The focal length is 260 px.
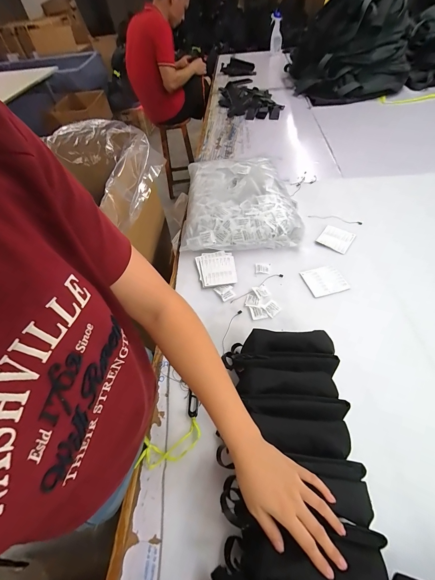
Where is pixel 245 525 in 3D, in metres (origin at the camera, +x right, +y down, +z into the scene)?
(0.039, 0.334, 0.364)

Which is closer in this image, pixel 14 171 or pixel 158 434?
pixel 14 171

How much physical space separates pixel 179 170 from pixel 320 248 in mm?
2050

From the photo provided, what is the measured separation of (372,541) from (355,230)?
78.6cm

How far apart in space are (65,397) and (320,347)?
43.2cm

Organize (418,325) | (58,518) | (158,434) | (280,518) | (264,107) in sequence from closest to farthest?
(58,518)
(280,518)
(158,434)
(418,325)
(264,107)

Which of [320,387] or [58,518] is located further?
[320,387]

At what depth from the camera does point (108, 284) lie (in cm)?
27.3

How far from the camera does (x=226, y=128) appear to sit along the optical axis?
1.384m

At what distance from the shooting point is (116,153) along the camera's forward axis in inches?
37.79

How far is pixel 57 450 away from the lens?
8.27 inches

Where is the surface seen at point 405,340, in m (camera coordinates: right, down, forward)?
(0.466, 0.125, 0.636)

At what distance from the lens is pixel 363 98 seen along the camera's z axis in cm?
168.1

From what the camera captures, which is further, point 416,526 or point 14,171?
point 416,526

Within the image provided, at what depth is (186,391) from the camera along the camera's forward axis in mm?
537

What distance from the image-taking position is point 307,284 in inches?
27.31

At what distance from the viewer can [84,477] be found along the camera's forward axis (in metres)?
0.262

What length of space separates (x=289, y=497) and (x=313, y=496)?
3.4 cm

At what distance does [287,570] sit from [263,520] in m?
0.060

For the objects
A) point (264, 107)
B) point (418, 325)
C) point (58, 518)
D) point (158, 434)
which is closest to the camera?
point (58, 518)

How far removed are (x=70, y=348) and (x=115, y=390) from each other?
0.312ft

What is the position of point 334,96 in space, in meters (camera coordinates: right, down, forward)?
(0.730, -1.206, 1.599)

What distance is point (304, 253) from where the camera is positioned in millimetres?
763
